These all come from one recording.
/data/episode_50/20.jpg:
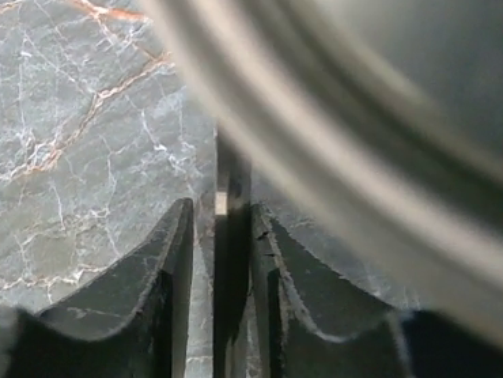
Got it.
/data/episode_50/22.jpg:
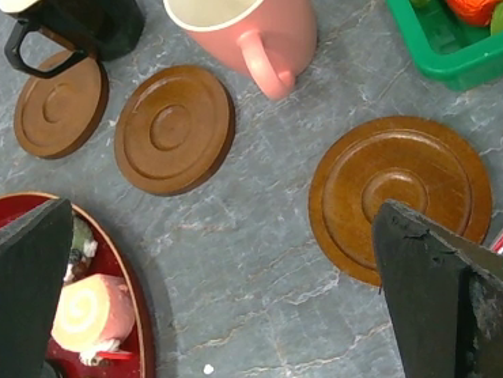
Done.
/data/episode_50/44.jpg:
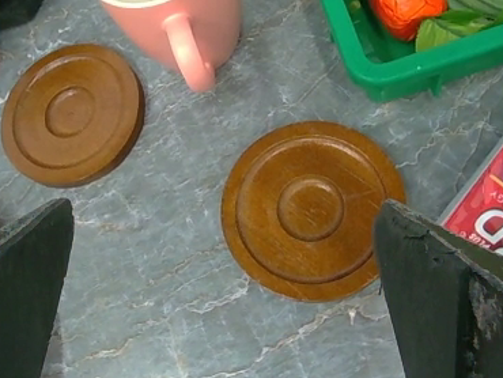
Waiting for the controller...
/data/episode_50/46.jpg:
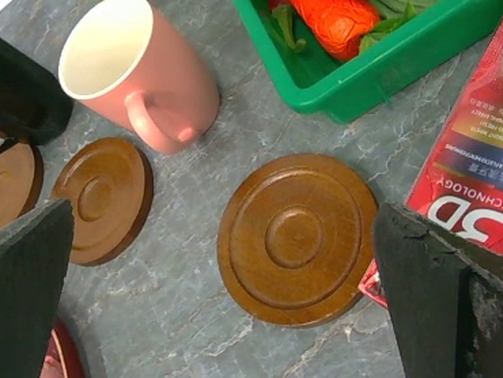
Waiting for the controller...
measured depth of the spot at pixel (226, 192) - 38.4 cm
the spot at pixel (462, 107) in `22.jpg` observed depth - 33.9 cm
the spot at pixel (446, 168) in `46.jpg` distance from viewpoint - 27.3 cm
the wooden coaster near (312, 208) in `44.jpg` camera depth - 32.4 cm
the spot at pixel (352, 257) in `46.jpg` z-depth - 31.1 cm
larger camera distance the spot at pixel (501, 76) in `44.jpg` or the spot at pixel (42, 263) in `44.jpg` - The spot at pixel (501, 76) in `44.jpg`
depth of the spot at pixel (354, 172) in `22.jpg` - 34.9 cm
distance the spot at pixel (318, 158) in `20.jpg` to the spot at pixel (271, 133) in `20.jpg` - 1.6 cm
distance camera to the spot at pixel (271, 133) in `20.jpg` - 15.5 cm
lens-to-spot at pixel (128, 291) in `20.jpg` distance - 8.7 cm
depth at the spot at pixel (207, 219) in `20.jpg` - 16.0 cm
